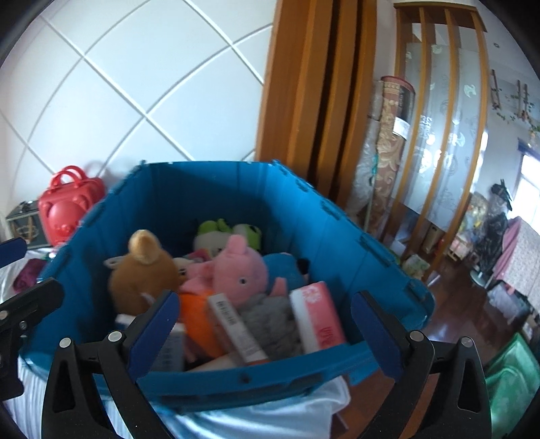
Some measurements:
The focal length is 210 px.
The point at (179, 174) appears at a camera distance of 531 mm.
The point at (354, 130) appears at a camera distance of 774 mm.
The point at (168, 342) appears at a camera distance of 163 mm.
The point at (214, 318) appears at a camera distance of 232 mm.
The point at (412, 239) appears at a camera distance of 1033 mm.
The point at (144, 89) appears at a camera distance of 509 mm.
